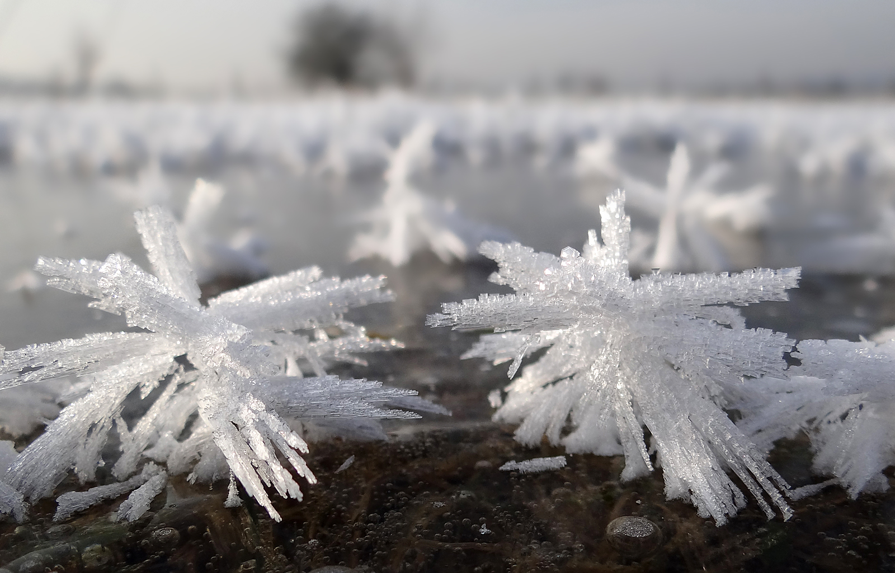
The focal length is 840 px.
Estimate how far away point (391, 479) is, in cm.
9.1
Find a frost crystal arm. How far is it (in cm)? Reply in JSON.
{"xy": [298, 301], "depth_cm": 9.6}
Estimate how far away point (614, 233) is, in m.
0.095
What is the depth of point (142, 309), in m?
0.090
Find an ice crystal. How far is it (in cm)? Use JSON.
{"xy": [635, 361], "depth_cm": 9.0}
